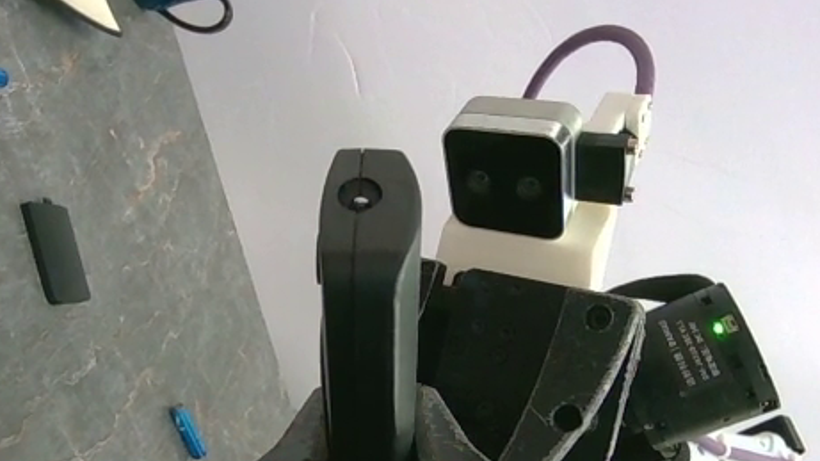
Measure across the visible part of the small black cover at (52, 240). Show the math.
True size ~ 5.9 cm
Endpoints: (41, 199), (69, 302)
Size in pixels = sqrt((69 - 41)**2 + (302 - 199)**2) = 107 px
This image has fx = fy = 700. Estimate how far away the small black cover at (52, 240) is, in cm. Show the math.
Depth = focal length * true size / size in pixels = 700 * 5.9 / 107 = 38.6 cm
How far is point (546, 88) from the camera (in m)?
0.75
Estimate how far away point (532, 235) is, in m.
0.24
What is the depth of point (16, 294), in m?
0.35
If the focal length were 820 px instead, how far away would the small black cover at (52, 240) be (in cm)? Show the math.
Depth = focal length * true size / size in pixels = 820 * 5.9 / 107 = 45.2 cm
